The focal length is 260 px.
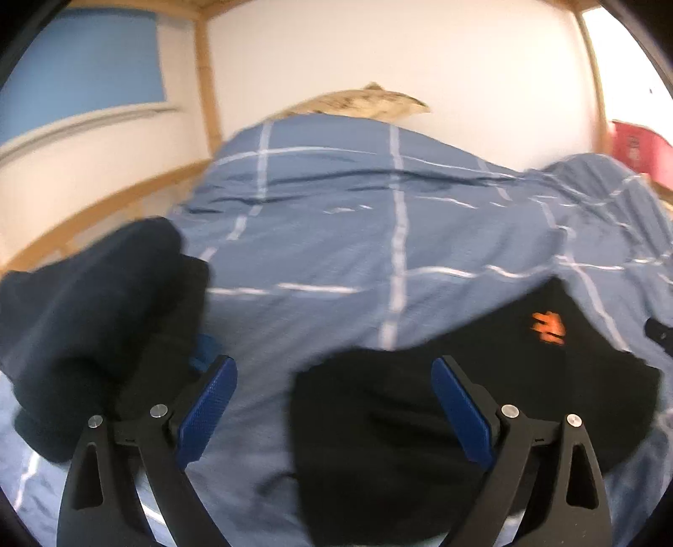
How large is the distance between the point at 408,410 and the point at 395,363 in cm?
4.6

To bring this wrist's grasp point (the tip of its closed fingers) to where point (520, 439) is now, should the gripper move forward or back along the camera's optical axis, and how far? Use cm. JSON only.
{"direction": "back", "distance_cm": 7.9}

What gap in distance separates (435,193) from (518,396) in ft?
1.583

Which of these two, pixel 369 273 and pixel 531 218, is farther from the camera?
pixel 531 218

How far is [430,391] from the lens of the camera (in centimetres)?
17.7

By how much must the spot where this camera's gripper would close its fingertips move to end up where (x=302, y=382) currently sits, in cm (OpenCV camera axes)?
(-2.6, 4.4, 7.3)

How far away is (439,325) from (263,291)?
205mm

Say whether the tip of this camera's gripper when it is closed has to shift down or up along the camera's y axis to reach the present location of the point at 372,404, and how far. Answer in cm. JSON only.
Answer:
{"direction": "down", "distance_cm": 5.2}

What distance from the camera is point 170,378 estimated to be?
12.3 cm

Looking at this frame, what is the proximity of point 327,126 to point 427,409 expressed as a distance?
0.655 metres

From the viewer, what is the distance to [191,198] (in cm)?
70.6

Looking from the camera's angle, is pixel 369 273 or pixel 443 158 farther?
pixel 443 158

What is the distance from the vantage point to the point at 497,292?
10.32 inches

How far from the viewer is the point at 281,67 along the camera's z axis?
801mm

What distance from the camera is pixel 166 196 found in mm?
808

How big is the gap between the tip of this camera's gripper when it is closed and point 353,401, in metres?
0.073

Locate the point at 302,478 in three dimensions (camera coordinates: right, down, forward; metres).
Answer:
(-0.021, 0.127, 0.136)

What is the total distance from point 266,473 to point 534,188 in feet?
3.039

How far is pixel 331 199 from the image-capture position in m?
0.555

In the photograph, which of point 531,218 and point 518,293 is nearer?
point 518,293

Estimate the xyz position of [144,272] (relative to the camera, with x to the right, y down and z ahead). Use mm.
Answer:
(-110, -8, 121)

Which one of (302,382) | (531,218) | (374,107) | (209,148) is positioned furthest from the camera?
(209,148)

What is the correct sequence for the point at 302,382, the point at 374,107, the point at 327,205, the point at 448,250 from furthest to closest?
the point at 374,107, the point at 327,205, the point at 448,250, the point at 302,382

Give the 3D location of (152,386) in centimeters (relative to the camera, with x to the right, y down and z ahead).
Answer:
(-10.2, 5.6, 11.2)

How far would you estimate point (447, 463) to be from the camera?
0.123 metres

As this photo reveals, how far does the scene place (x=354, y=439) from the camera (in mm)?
154

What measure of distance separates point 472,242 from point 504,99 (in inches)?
36.69
